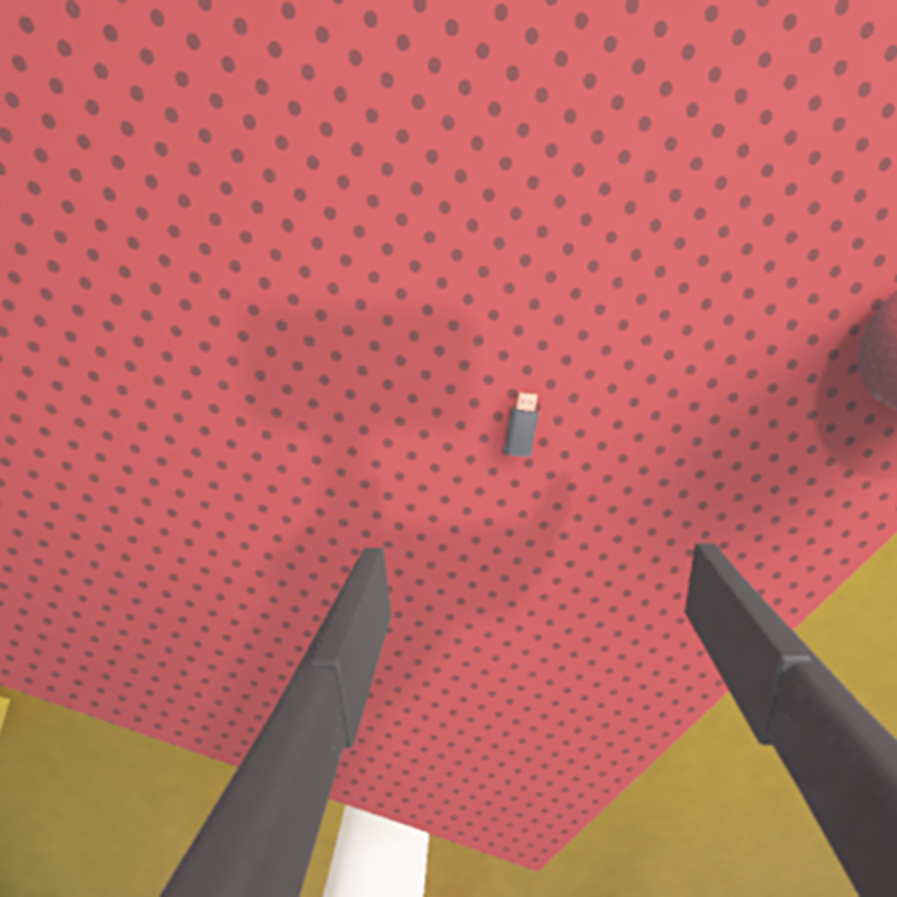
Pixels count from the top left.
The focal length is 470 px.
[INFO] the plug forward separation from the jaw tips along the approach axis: 9.5 cm
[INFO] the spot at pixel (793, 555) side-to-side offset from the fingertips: right by 14.0 cm
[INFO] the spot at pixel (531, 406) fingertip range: 9.9 cm
